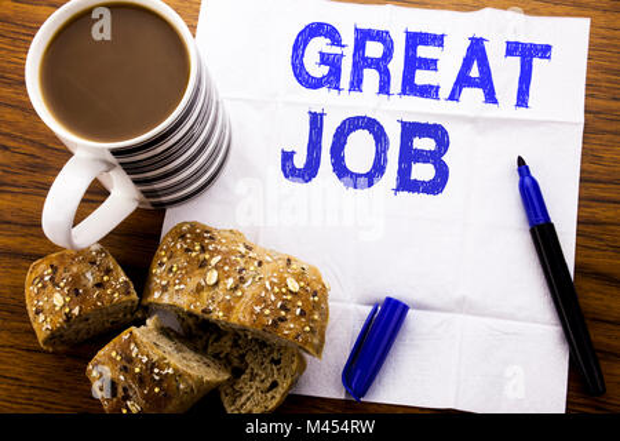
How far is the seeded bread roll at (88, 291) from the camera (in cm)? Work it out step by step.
Opposite edges: (28, 320), (131, 280)
Physical size across the line of sight ≈ 5.5 cm
Size in pixels = √((131 - 28)² + (320 - 280)²) = 110 px
Focal length ≈ 760 px
Depth = focal length × physical size / size in pixels = 760 × 5.5 / 110 = 38.0 cm
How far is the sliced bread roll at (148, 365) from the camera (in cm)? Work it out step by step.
Opposite edges: (103, 410), (188, 347)
Physical size across the line of sight ≈ 5.1 cm
Size in pixels = √((188 - 103)² + (410 - 347)²) = 106 px
Depth = focal length × physical size / size in pixels = 760 × 5.1 / 106 = 36.6 cm
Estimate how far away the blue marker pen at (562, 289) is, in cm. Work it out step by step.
Opposite edges: (518, 156), (596, 395)
Physical size across the line of sight ≈ 13.2 cm
Size in pixels = √((596 - 518)² + (395 - 156)²) = 251 px
Depth = focal length × physical size / size in pixels = 760 × 13.2 / 251 = 40.0 cm
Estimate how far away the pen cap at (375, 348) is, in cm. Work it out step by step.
Opposite edges: (396, 298), (348, 395)
Physical size across the line of sight ≈ 5.6 cm
Size in pixels = √((396 - 348)² + (395 - 298)²) = 108 px
Depth = focal length × physical size / size in pixels = 760 × 5.6 / 108 = 39.4 cm
